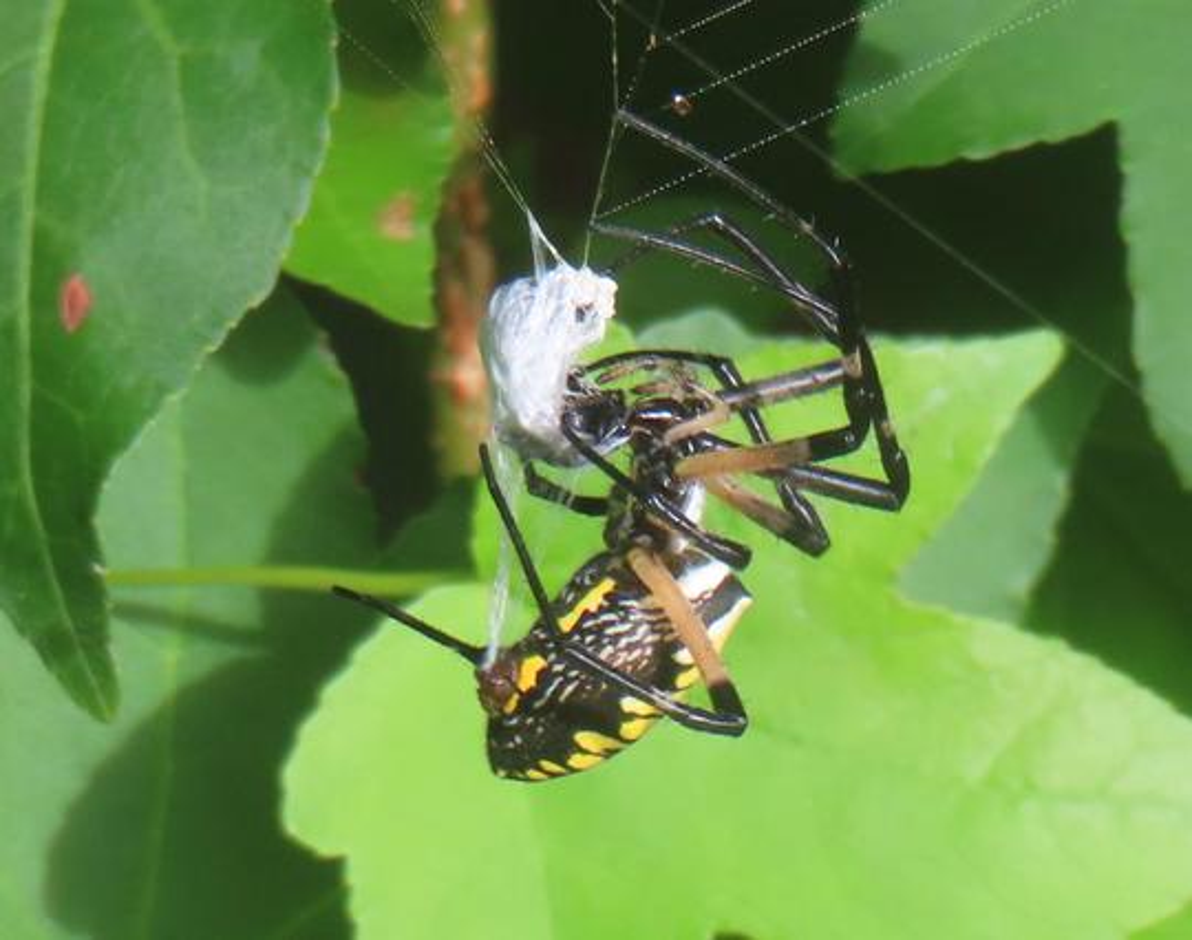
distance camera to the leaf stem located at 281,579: 23.8cm.
